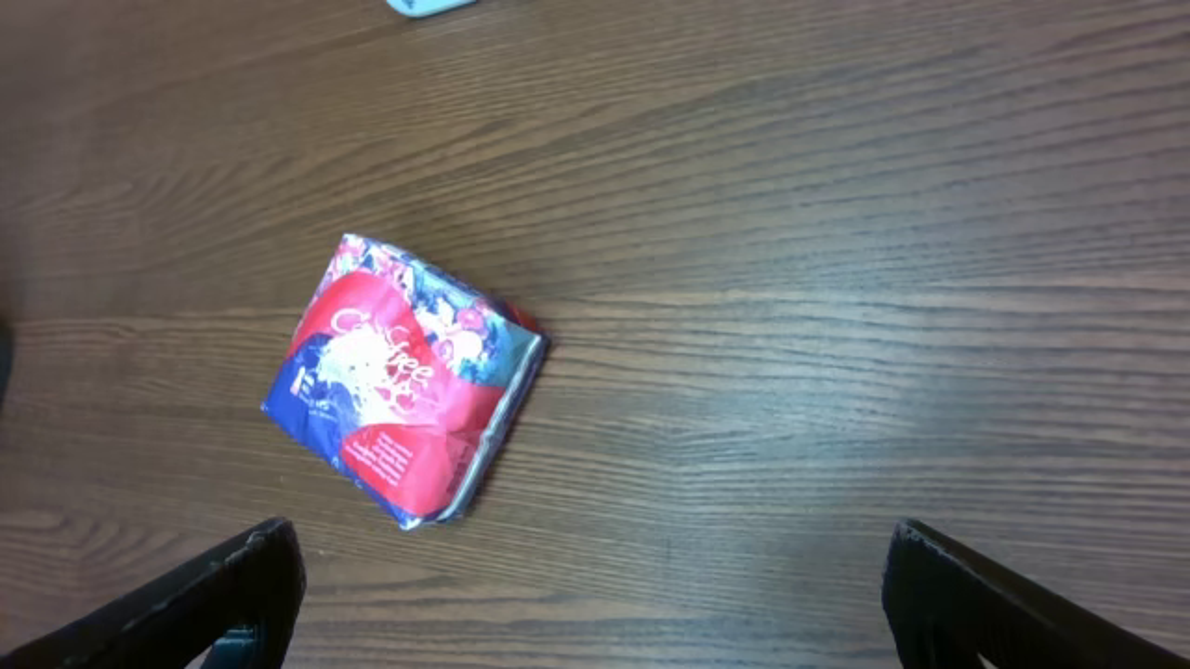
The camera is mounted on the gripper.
[request] What's the range from the camera to the packet at (415, 354) (mm)? Digits only.
[reply] 312
[request] Does the packet at (415, 354) fit in 300 millimetres of space side to side?
[reply] Yep.
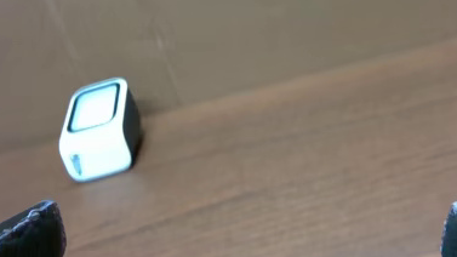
[request] What's the range from the camera to the white barcode scanner (mm)? Digits only.
[reply] 521
[request] Does the white barcode scanner fit in 170 millimetres of space side to side?
[reply] Yep.
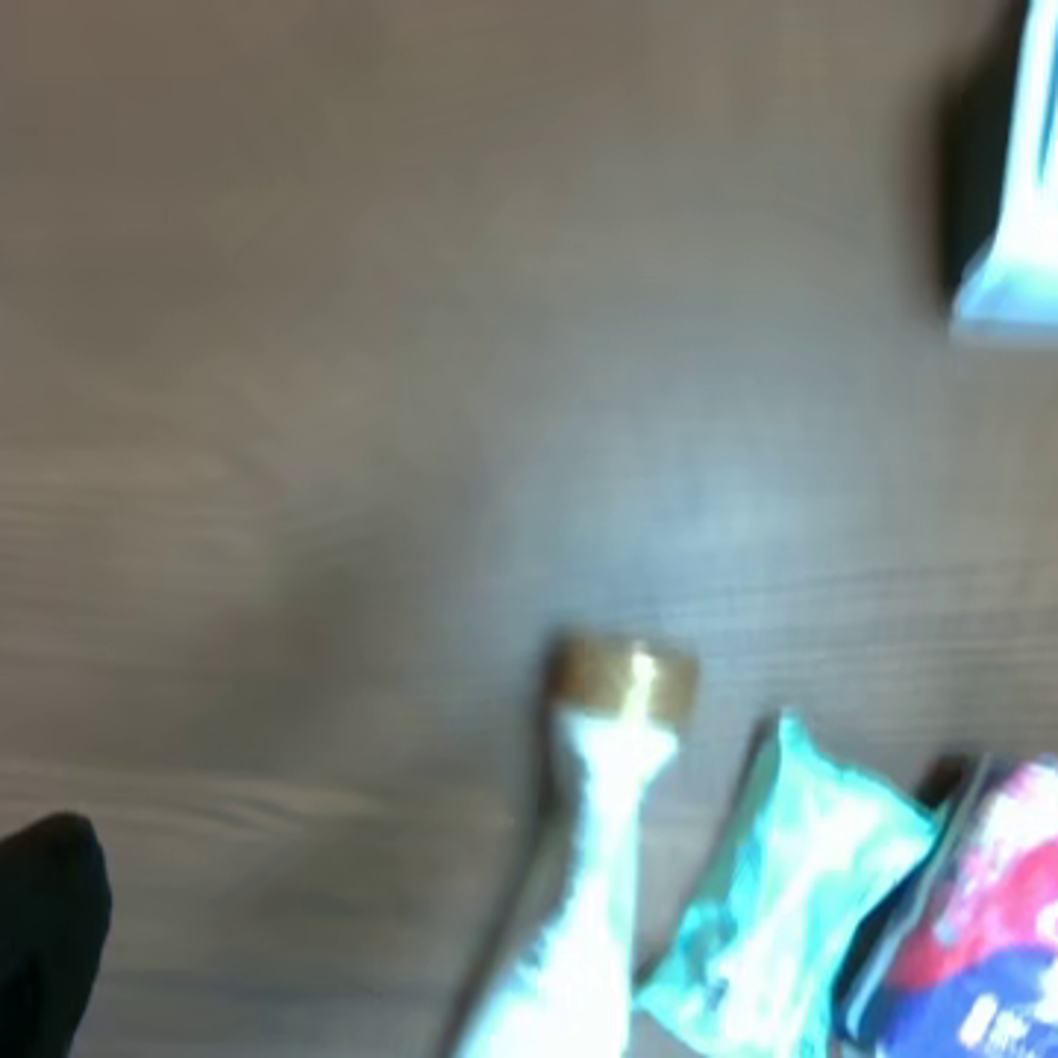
[request] What's the range from the camera to the gold cap (mm)? Digits only.
[reply] 359
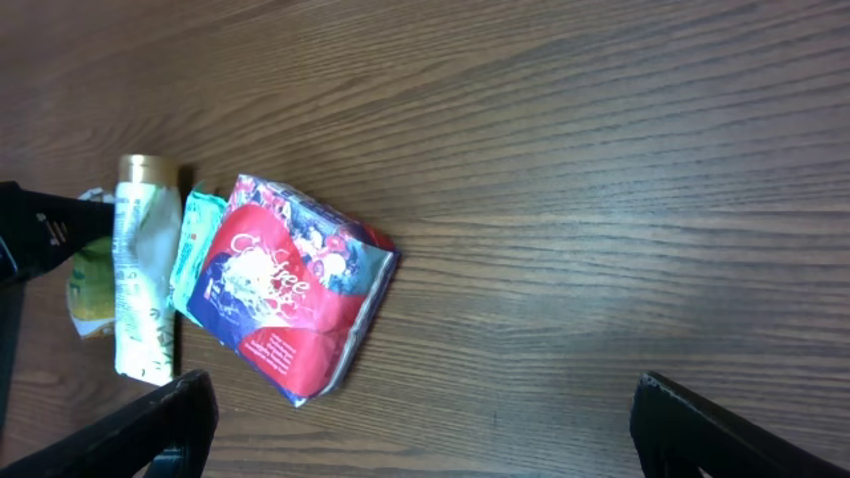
[request] What's the range from the camera to the packet at (299, 264) (mm)? Digits only.
[reply] 285
